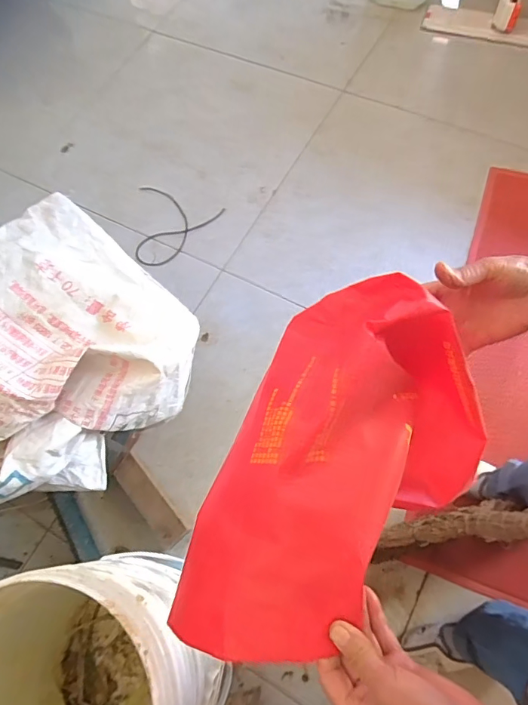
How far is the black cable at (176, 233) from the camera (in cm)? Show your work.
Opposite edges: (137, 261), (225, 209)
Real size ~ 32.2 cm
Size in the image = sqrt((225 - 137)**2 + (261 - 209)**2) = 102 px
Focal length ~ 450 px
Distance = focal length * real size / size in the image = 450 * 32.2 / 102 = 142.1 cm
